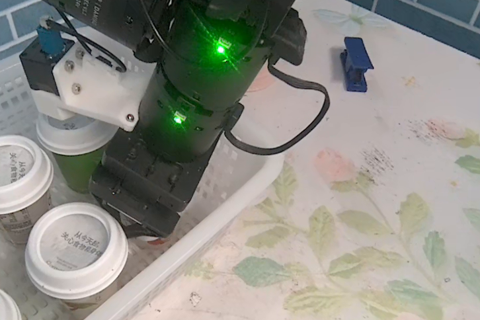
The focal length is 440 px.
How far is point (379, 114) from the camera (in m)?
0.55
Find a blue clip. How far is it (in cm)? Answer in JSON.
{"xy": [353, 57], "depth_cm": 57.9}
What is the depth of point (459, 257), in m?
0.42
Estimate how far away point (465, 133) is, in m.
0.53
